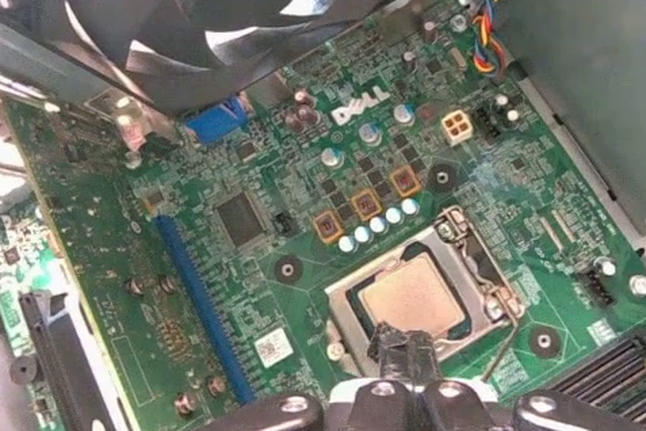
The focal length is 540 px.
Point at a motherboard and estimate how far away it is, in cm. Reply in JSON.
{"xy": [402, 193], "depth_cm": 22.5}
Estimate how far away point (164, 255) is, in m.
0.218
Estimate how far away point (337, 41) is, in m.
0.252
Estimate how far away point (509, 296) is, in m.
0.217
